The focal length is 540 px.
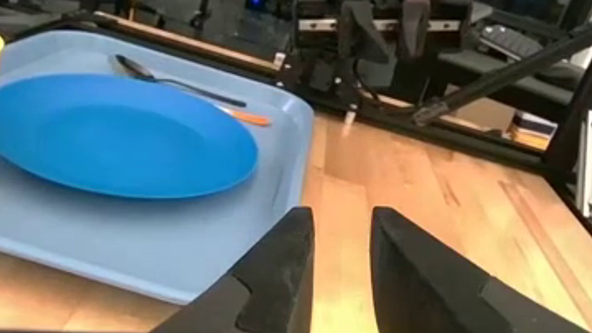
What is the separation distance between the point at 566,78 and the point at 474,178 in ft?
1.62

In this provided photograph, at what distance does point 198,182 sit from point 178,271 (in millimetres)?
117

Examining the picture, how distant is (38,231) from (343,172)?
1.108ft

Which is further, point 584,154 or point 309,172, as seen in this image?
point 584,154

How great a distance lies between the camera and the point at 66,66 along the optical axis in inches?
25.03

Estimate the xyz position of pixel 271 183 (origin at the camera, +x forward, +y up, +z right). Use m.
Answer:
(0.532, -0.017, -0.025)

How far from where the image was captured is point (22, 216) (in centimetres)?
37.6

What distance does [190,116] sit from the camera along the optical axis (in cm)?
58.7

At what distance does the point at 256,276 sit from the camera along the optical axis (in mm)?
73

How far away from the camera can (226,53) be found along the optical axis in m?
0.83

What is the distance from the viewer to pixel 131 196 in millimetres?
415

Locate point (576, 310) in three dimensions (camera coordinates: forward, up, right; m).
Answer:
(0.488, -0.130, 0.252)

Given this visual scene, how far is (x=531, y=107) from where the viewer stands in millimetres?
1066

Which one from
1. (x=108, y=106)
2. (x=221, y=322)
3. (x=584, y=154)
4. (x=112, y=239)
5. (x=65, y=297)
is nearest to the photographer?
(x=221, y=322)

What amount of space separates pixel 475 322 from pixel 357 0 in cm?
52.0

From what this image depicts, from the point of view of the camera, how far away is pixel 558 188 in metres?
0.77

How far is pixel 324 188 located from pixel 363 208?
4.6 centimetres

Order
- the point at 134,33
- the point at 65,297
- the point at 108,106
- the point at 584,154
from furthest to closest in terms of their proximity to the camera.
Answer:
the point at 134,33
the point at 584,154
the point at 108,106
the point at 65,297

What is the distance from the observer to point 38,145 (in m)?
0.45

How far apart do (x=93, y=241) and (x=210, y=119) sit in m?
0.24

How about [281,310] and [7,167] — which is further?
[7,167]

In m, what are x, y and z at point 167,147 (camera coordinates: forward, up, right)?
(0.530, 0.019, -0.129)
